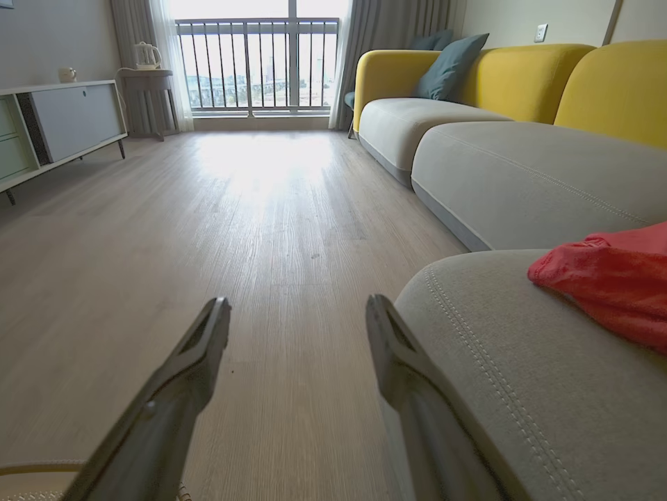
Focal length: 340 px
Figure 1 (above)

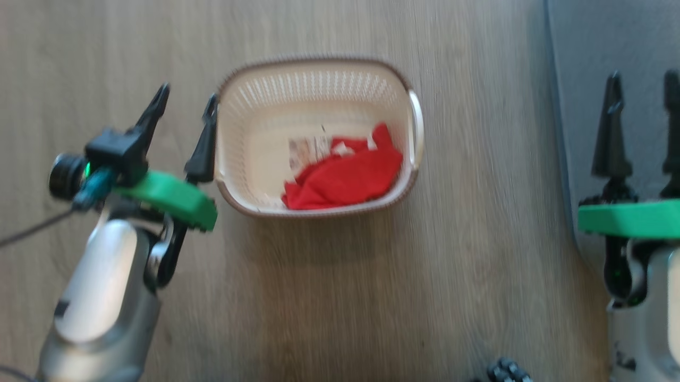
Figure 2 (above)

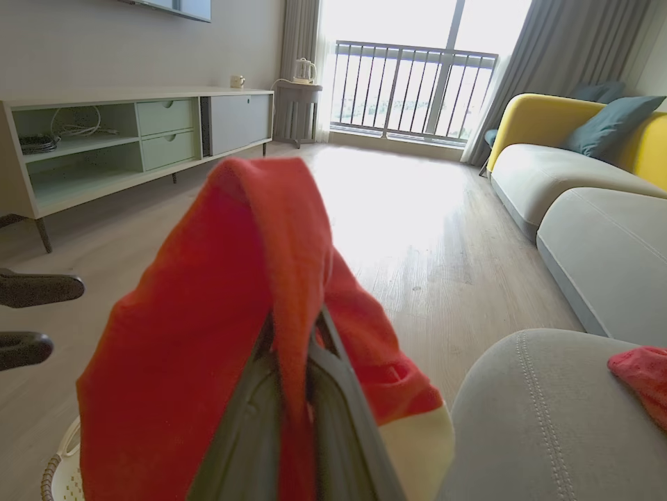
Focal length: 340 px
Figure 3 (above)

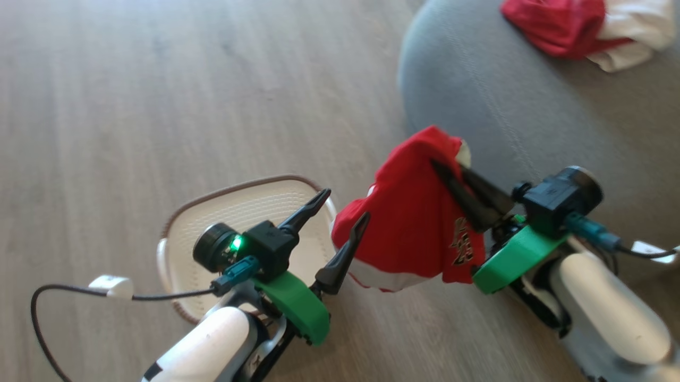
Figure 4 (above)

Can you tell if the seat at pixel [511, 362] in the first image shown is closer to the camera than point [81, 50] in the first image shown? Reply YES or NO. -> YES
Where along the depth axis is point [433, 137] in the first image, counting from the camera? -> 1.39 metres
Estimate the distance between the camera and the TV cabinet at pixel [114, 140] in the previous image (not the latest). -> 1.30 metres
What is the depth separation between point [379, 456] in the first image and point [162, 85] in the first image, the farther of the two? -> 2.22 metres
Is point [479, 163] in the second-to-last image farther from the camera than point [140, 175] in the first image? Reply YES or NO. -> YES
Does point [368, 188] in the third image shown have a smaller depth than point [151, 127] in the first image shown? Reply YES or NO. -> YES
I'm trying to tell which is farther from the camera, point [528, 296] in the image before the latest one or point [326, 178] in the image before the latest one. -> point [326, 178] in the image before the latest one
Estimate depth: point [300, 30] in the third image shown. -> 3.26 metres
